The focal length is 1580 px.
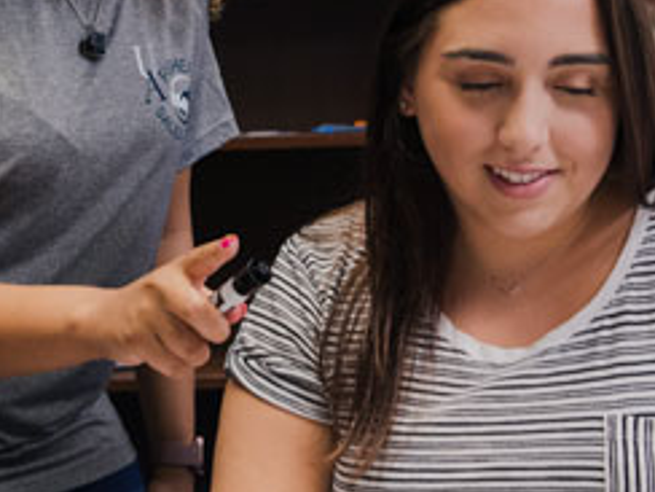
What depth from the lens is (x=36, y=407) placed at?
5.24ft

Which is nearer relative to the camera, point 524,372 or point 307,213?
point 524,372

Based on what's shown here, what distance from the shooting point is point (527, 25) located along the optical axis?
1377mm

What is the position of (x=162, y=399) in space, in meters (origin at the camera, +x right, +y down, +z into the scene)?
(-0.19, 0.18, 1.83)

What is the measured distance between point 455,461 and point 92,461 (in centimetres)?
45

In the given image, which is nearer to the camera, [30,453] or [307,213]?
[30,453]

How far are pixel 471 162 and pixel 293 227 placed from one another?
156 centimetres

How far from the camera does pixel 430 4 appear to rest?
144 cm

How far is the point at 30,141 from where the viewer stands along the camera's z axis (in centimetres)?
155

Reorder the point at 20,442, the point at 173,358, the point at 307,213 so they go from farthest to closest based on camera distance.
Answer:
the point at 307,213 → the point at 20,442 → the point at 173,358

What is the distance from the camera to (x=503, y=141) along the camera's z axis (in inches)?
53.7

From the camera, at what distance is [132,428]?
2.80 m

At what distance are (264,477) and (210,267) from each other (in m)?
0.24

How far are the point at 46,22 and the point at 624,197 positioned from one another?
590 mm

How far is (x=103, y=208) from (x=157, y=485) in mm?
357

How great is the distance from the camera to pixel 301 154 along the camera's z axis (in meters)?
2.91

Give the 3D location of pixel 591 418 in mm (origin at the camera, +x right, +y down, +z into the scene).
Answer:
(218, 143, 1362)

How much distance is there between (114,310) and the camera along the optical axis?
135 cm

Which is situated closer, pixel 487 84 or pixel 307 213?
pixel 487 84

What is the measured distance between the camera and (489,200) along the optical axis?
1.41 metres

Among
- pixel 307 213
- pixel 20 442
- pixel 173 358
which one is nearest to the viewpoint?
pixel 173 358

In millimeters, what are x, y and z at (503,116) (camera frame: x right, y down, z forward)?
(149, -111, 1382)

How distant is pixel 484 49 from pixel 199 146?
0.50 meters
